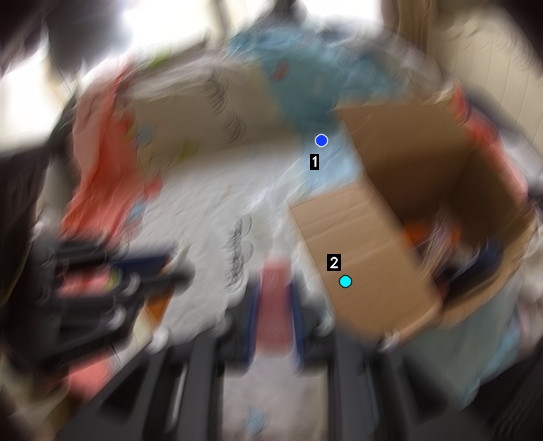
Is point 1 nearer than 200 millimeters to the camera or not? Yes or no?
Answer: No.
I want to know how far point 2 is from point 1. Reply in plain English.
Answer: That's roughly 394 millimeters.
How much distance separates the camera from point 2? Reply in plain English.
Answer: It's about 134 millimeters away.
